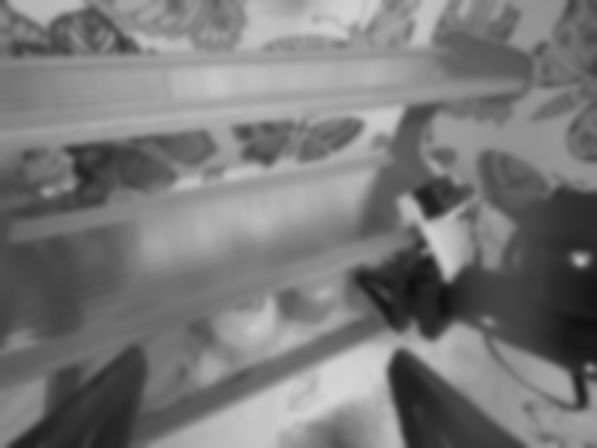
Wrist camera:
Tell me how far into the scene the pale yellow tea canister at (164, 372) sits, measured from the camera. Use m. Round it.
roughly 0.21 m

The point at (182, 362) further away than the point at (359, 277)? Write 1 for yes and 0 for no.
0

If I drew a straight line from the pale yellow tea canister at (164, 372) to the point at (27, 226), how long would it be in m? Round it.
roughly 0.19 m

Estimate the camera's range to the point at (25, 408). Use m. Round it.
roughly 0.25 m

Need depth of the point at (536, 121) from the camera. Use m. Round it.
roughly 0.59 m

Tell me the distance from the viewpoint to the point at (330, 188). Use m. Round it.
roughly 0.34 m

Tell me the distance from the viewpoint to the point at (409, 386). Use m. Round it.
roughly 0.09 m

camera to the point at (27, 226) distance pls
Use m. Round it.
roughly 0.21 m

